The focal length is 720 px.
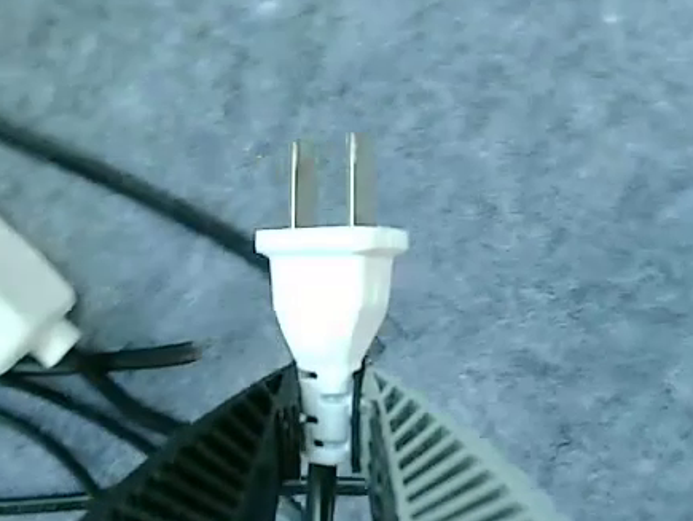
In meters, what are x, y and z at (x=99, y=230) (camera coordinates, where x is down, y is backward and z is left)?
(-0.008, -0.194, 0.066)

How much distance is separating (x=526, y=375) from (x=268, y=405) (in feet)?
0.323

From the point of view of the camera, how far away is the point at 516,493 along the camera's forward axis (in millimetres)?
94

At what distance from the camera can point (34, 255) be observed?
19.3cm

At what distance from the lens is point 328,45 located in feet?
0.571

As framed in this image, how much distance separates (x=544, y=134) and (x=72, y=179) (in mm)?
121

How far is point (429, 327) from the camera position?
0.193m

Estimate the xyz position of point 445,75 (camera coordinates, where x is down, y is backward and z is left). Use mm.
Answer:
(-44, -173, -24)

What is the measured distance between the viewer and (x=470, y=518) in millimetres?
90

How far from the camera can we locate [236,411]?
0.374ft

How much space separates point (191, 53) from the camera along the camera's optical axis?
178mm

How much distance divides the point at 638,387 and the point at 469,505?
0.384 feet

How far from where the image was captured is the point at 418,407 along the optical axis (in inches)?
4.54

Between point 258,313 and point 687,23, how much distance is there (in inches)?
4.95

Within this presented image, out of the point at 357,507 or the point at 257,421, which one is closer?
the point at 257,421

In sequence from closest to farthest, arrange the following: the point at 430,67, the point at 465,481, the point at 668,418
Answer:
the point at 465,481
the point at 430,67
the point at 668,418

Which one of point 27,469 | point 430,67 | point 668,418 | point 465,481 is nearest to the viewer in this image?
point 465,481

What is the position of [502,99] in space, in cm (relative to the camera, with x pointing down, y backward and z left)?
(-3.8, -17.4, -3.7)

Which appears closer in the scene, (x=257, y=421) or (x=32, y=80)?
(x=257, y=421)

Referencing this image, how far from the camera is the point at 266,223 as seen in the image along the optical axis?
18.9cm

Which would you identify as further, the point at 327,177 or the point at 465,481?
the point at 327,177

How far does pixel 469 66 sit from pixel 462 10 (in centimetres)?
1.2

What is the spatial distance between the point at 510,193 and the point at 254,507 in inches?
4.32
